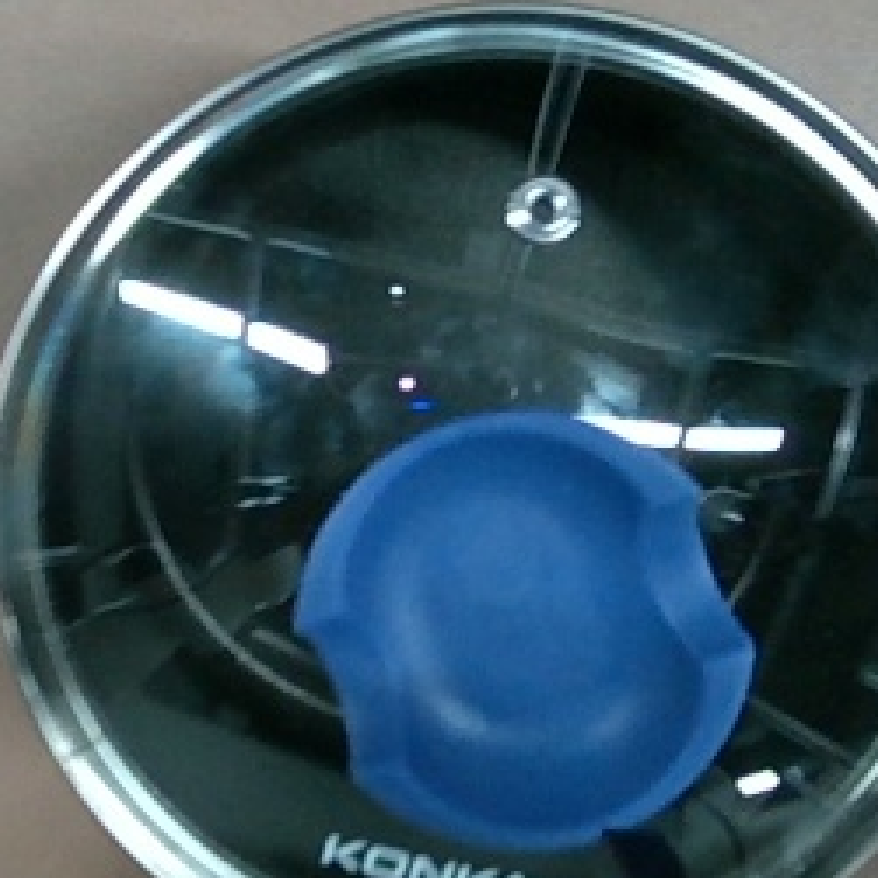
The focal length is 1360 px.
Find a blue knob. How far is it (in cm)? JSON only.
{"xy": [519, 620], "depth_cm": 18.4}
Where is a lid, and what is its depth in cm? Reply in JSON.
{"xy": [463, 211], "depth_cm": 22.1}
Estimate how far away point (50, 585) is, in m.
0.236
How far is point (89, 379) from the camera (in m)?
0.229
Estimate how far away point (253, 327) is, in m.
0.228
